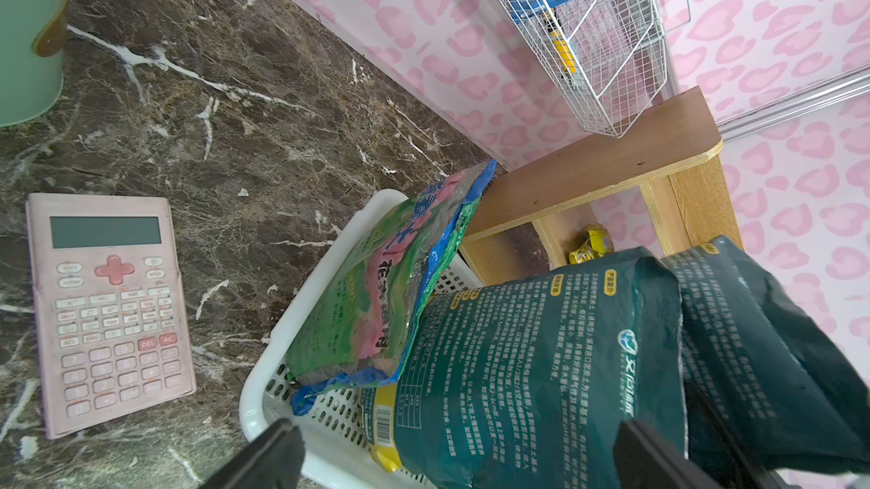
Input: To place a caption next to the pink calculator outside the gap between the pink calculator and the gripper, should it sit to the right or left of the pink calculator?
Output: left
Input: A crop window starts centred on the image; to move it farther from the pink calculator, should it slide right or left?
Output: right
